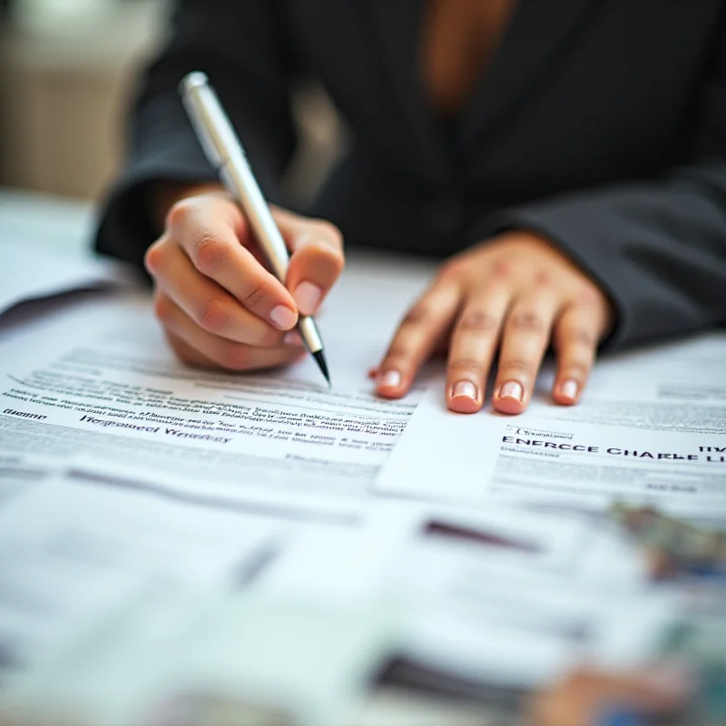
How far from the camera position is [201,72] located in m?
0.77

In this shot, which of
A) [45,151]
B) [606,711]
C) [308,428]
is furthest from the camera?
[45,151]

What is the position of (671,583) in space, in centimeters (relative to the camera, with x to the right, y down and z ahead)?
(10, 7, 27)

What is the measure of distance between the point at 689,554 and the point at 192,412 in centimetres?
25

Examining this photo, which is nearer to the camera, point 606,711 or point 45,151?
point 606,711

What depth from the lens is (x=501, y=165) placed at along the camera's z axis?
736mm

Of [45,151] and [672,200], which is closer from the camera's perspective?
[672,200]

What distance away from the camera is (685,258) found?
1.81ft

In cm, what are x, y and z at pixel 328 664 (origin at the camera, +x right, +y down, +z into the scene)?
(-1, 9, 23)

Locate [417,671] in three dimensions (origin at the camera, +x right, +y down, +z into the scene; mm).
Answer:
(16, 89, 226)

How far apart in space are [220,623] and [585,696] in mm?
110

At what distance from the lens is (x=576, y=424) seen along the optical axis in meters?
0.41

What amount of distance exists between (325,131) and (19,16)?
2.69 ft

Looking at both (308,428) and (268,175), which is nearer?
(308,428)

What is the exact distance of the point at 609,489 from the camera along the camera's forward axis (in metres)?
0.33

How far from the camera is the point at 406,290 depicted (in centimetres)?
67

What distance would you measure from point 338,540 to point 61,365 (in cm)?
27

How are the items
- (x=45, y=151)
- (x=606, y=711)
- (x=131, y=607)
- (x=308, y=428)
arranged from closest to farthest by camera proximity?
(x=606, y=711) < (x=131, y=607) < (x=308, y=428) < (x=45, y=151)

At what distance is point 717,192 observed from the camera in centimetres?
59

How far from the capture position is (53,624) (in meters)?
0.25

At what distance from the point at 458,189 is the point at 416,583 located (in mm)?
560

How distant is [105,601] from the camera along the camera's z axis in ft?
0.84

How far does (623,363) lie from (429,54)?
16.1 inches
